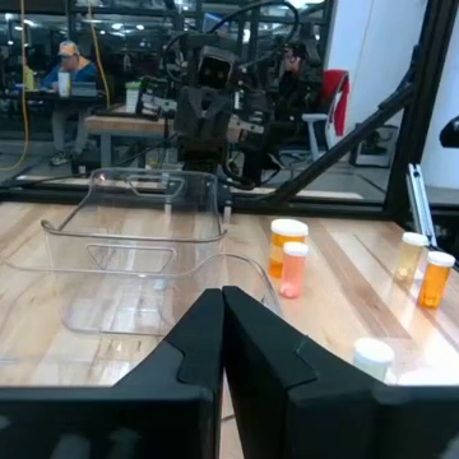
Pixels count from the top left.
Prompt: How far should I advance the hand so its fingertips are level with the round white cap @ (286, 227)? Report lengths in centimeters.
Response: Around 39.2cm to go.

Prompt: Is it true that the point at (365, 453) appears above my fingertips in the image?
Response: No.

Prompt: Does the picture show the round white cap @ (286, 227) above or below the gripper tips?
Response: In the picture, the round white cap @ (286, 227) is above the gripper tips.

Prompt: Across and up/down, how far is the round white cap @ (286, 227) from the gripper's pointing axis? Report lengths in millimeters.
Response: Move the gripper 119mm to the right and 114mm down.

